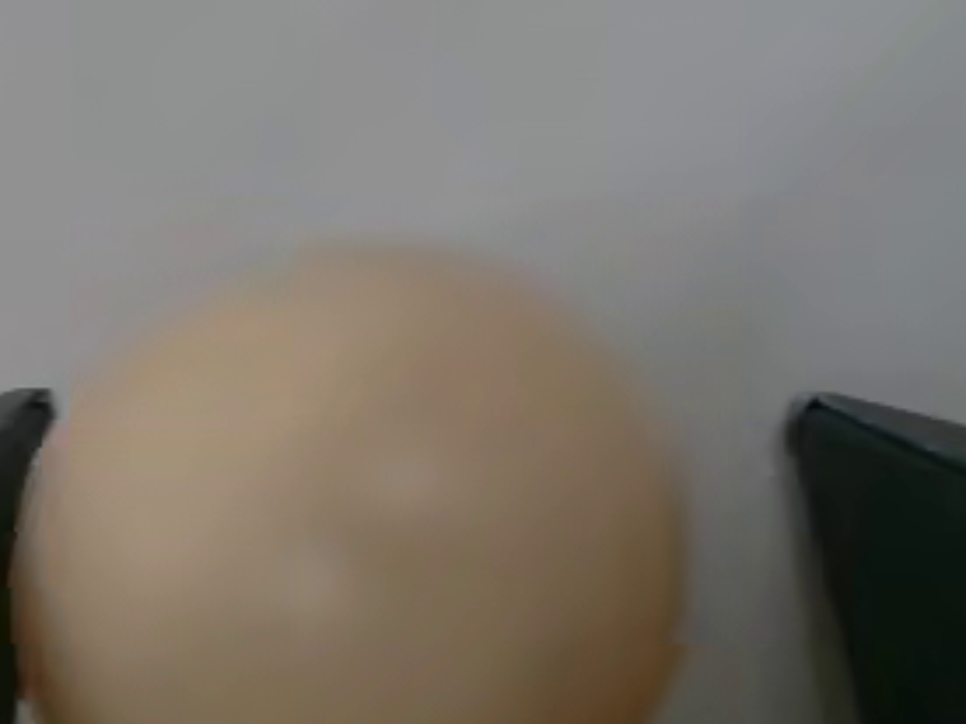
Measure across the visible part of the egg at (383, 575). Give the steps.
Real size ≈ 4.0 cm
Opposite edges: (12, 575), (680, 575)
Apparent size = 680 − 12 = 668 px
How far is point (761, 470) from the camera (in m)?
0.099
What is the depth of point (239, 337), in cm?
8.3
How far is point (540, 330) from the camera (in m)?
0.086
